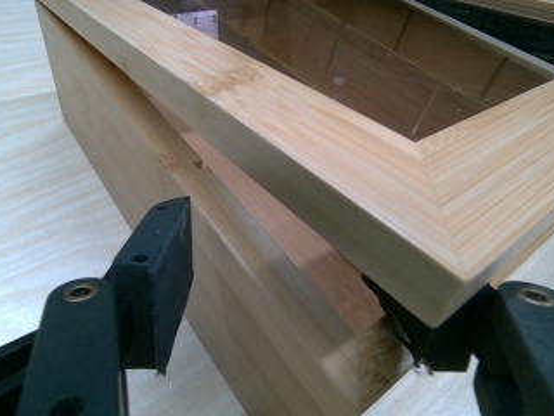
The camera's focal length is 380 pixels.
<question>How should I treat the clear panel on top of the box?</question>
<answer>Avoid pressing on it, and hold the lid by its wooden frame instead.</answer>
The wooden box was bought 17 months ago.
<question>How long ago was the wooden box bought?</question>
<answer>17 months ago</answer>
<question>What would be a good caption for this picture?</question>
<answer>A robot gripper at the corner of a wooden box with a see-through panel in its lid.</answer>
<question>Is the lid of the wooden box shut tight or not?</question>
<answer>Not shut, slightly open</answer>
<question>Which is the closer of the two, the surface at (345, 233) or the box wall at pixel (264, 345)?</question>
<answer>The surface at (345, 233)</answer>
<question>Calculate the distance from the surface at (222, 200) to the box wall at pixel (264, 345).</question>
<answer>3.8 cm</answer>
